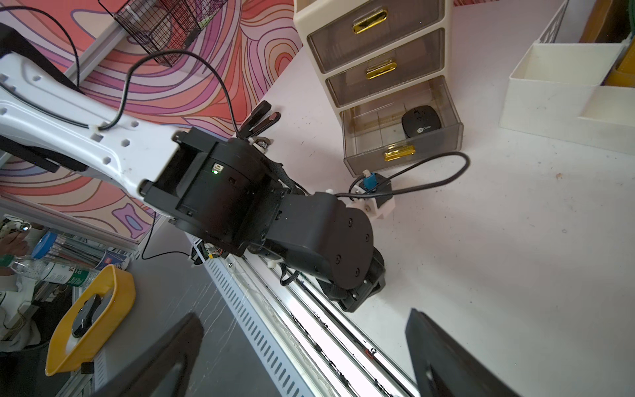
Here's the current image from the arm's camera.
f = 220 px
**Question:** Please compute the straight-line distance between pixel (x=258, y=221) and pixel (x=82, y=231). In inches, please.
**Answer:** Measured point to point, pixel (x=258, y=221) and pixel (x=82, y=231) are 28.7 in apart.

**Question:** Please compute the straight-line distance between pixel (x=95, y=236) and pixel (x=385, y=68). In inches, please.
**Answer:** Measured point to point, pixel (x=95, y=236) and pixel (x=385, y=68) are 33.6 in apart.

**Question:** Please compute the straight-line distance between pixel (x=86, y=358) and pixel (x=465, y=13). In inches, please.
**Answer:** Measured point to point, pixel (x=86, y=358) and pixel (x=465, y=13) are 48.5 in apart.

